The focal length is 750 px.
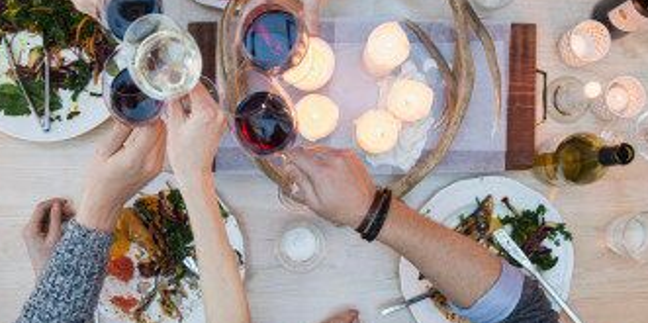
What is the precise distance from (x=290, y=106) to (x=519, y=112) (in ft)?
1.72

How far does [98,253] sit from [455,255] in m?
0.68

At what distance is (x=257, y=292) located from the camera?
164 cm

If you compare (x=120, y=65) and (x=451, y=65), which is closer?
(x=120, y=65)

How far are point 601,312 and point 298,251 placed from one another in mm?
684

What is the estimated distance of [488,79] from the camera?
1.60m

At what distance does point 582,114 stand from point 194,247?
87 cm

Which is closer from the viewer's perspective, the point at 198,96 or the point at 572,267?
the point at 198,96

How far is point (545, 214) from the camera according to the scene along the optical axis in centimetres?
161

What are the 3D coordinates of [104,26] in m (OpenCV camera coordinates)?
(-0.43, -0.26, 1.45)

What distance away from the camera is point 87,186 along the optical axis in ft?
4.69

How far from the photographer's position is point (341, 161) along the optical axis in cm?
141

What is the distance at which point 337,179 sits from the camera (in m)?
1.39

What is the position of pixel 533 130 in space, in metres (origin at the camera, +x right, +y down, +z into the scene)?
(0.45, -0.07, 1.59)

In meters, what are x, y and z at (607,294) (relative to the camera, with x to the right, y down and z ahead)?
(0.63, 0.29, 1.66)

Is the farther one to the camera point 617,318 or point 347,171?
point 617,318

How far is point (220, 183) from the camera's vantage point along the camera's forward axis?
1.61 meters

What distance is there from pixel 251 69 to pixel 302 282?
1.61 feet

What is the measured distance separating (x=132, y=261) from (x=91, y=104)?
13.5 inches

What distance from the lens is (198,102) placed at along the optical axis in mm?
1295

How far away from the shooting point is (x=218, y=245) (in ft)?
4.50
